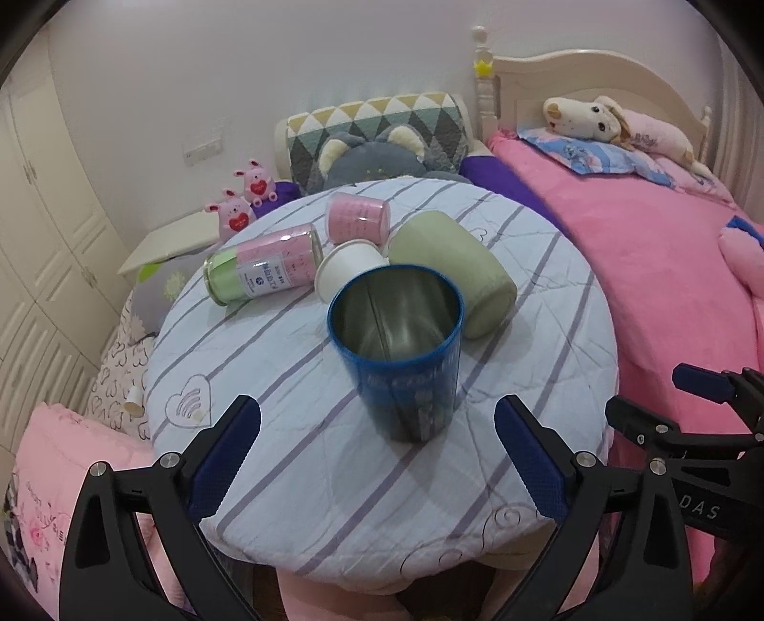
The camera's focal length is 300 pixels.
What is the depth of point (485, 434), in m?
0.187
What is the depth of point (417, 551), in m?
0.142
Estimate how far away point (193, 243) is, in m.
1.074
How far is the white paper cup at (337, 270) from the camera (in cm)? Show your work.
Real size ≈ 6.5 cm
Opposite edges: (315, 286), (375, 246)
Apparent size = √((375 − 315)² + (286 − 246)²) = 72 px
Depth = focal length × real size / apparent size = 300 × 6.5 / 72 = 27.1 cm
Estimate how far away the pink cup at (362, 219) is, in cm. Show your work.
Real size ≈ 7.7 cm
Opposite edges: (325, 218), (389, 220)
Apparent size = √((389 − 325)² + (220 − 218)²) = 64 px
Depth = focal length × real size / apparent size = 300 × 7.7 / 64 = 36.1 cm
